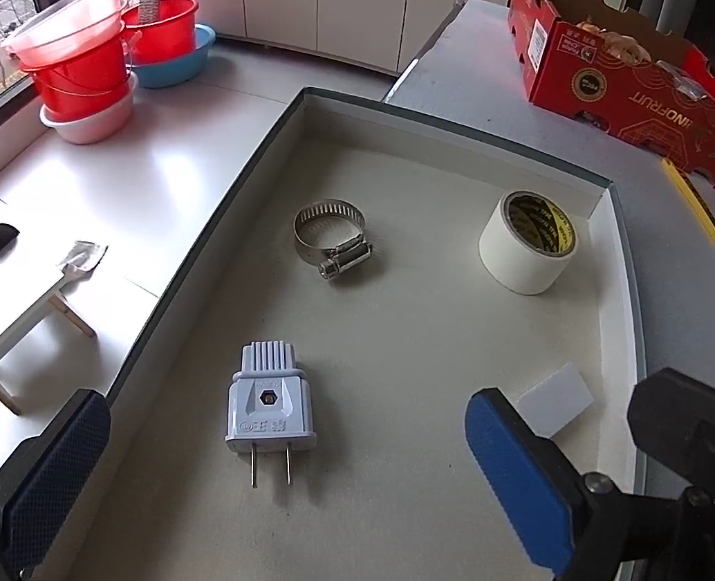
nearest pick (the shallow tray located at (617, 243), the spot at pixel (25, 149)) = shallow tray located at (617, 243)
depth of the spot at pixel (609, 120) (metres) = 0.320
depth at the pale blue-grey plastic plug located at (272, 400) (metres) = 0.147
depth to the spot at pixel (485, 171) (metres) = 0.248
the spot at pixel (226, 7) camera distance (metres) = 1.210
